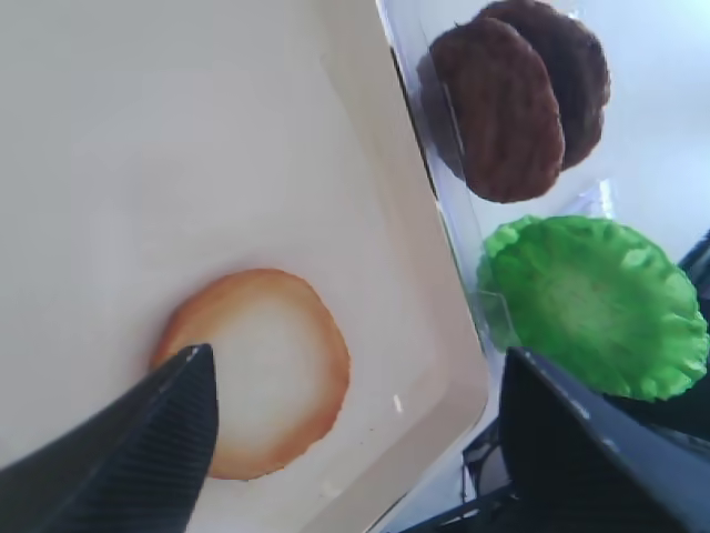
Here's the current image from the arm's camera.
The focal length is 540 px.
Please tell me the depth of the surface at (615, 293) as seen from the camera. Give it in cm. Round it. about 30 cm
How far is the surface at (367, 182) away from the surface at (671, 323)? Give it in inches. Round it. about 7 in
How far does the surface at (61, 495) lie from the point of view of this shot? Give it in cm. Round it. about 6 cm
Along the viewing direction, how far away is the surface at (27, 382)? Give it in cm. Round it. about 21 cm
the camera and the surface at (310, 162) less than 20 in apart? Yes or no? yes
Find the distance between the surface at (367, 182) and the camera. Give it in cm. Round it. about 29 cm
